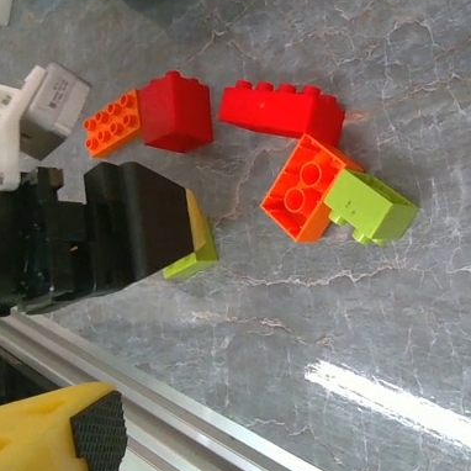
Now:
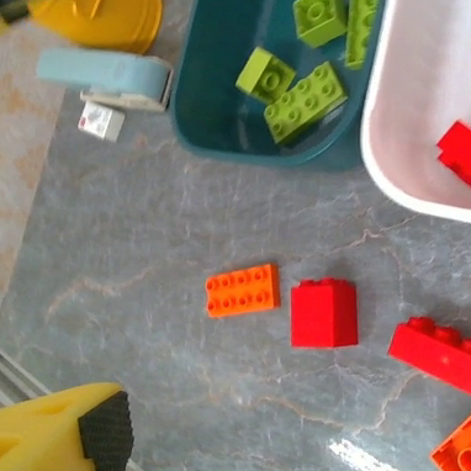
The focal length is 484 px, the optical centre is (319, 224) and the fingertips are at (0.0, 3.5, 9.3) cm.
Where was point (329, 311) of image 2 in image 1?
[169, 98]
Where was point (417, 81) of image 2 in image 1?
out of view
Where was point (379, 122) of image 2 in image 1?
out of view
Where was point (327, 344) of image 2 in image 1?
[172, 134]
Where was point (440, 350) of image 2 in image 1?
[258, 98]
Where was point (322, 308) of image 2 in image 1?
[165, 99]
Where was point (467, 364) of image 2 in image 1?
[280, 101]
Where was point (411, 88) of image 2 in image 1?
out of view
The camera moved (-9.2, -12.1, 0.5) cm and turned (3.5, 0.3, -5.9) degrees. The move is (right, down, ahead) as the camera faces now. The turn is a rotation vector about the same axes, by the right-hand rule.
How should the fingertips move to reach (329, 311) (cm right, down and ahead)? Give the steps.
Same point in image 1: (169, 98)
Lens distortion: small
With the camera's turn undone = (169, 98) rotated by (-3.5, -0.3, 5.9) degrees = (181, 114)
Shift in y = 114 - 311 = -197 px
Pixels from centre = 114 - 224 = -110 px
Depth = (focal length * move down - pixels from centre * move ahead) / shift = (484 * (-12.1) - (-110) * 0.5) / (-197) = (-5856.4 - (-55)) / (-197) = -5801.4 / (-197) = 29.4 cm
Right of the camera = (x - centre x) * depth / focal length = (329 - 319) * 29.4 / 484 = 0.6 cm
Down from the camera = (y - centre y) * depth / focal length = (311 - 224) * 29.4 / 484 = 5.3 cm
Offset = (right, down, depth) - fingertips = (0.6, 5.3, 29.4) - (0.0, 3.5, 9.3) = (0.6, 1.8, 20.1) cm
Between the fingers? no
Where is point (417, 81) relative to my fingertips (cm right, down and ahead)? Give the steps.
Same point in image 1: out of view, so can't triangulate
Estimated depth ≈ 29.3 cm
Right of the camera = (x - centre x) * depth / focal length = (417 - 319) * 29.3 / 484 = 5.9 cm
Down from the camera = (y - centre y) * depth / focal length = (81 - 224) * 29.3 / 484 = -8.7 cm
Offset = (right, down, depth) - fingertips = (5.9, -8.7, 29.3) - (0.0, 3.5, 9.3) = (5.9, -12.2, 20.0) cm
Between the fingers? no
